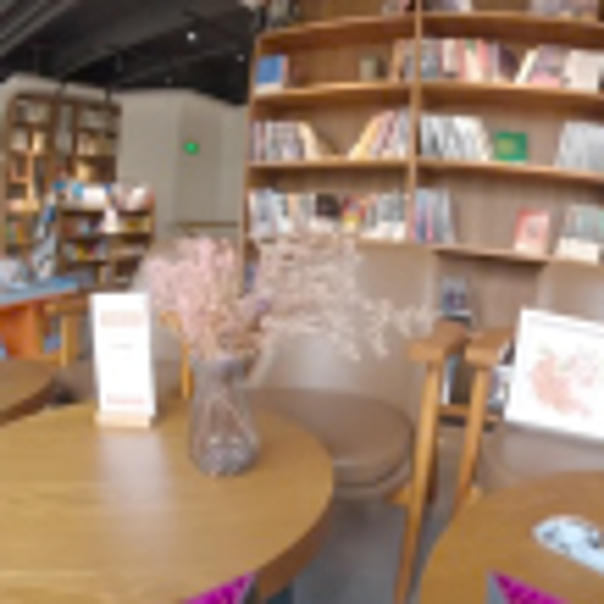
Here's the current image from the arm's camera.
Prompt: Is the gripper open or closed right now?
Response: It looks open, with its two magenta-marked tips well apart at the bottom edge.

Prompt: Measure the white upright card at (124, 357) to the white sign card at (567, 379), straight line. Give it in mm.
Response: 957 millimeters

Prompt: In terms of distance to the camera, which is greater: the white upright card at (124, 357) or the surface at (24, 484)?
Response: the white upright card at (124, 357)

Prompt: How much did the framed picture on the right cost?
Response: I can't tell its price from the photo.

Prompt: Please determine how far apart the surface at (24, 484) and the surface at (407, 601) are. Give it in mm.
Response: 906 millimeters

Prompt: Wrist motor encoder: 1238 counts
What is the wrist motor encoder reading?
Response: The wrist motor encoder reads 1238 counts.

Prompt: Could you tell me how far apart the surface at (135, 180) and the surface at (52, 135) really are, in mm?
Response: 1328 millimeters

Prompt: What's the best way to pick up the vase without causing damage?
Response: Grip the body gently, keep it upright

